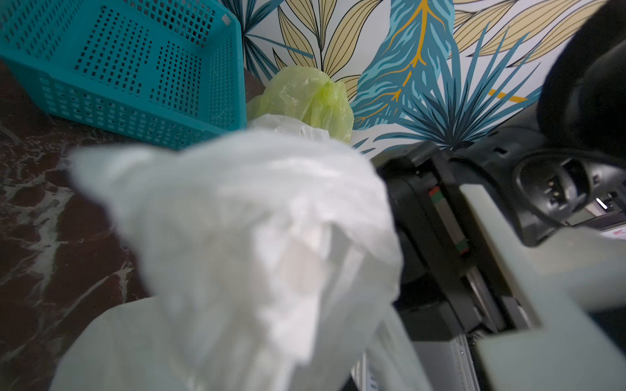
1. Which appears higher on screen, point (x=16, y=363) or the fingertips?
the fingertips
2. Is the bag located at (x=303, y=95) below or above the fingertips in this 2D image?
above
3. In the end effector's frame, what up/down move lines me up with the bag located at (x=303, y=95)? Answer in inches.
up 2.1 in
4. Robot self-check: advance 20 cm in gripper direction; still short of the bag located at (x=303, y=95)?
yes
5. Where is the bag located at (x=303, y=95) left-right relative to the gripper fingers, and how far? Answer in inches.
left 0.7 in
